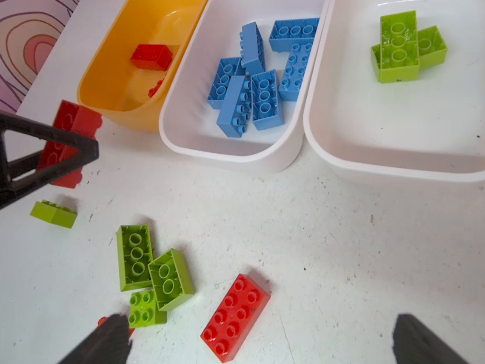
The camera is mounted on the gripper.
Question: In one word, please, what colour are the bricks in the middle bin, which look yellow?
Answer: Blue

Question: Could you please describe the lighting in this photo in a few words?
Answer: Bright and fairly even

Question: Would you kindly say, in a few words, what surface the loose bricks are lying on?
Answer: A pale, whitish tabletop

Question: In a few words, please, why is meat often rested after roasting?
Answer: To help it retain its juices

Question: how far is the hand from the loose red lego seen at 235,317 at the finger tips
Use meters.
Answer: 0.182 m

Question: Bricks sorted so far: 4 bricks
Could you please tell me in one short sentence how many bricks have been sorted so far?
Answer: So far, 4 bricks have been sorted.

